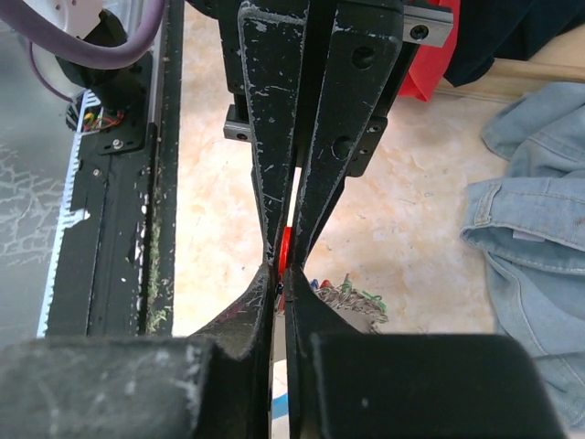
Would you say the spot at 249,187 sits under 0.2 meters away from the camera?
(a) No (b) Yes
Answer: (a)
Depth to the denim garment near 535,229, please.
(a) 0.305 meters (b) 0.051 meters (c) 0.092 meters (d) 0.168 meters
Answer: (a)
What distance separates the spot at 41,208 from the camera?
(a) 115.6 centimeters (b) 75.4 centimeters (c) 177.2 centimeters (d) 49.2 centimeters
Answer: (d)
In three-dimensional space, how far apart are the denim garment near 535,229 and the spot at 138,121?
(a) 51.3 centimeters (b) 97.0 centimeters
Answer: (a)
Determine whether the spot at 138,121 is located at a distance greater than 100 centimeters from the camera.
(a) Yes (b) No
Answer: (b)
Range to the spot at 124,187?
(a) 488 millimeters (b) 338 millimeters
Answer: (a)
